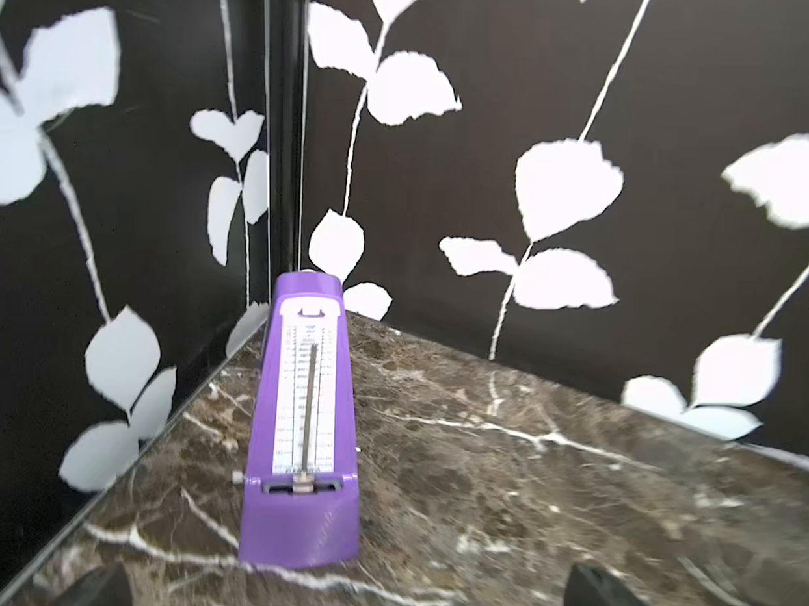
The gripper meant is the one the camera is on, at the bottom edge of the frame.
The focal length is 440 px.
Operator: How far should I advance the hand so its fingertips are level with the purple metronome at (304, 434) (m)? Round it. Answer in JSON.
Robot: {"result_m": 0.17}
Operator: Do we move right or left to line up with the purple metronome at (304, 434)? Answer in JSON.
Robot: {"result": "left"}
